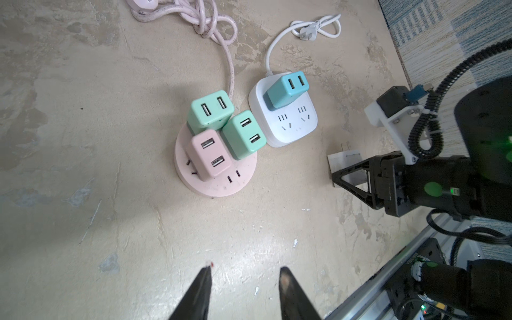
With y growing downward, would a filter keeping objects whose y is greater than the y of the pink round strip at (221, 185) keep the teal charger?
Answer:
No
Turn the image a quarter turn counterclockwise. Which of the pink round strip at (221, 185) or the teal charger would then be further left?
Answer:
The teal charger
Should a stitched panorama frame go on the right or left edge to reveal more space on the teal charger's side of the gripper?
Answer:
Right
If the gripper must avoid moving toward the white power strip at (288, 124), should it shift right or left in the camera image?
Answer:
Left
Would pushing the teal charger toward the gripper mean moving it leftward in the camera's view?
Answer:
Yes
